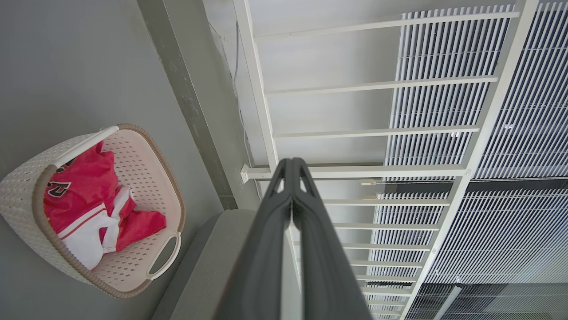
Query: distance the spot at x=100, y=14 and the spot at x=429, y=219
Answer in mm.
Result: 1494 mm
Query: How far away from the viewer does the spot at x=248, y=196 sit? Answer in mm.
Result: 1108 mm
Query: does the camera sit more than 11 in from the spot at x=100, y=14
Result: yes
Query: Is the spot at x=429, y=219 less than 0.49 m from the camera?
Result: no
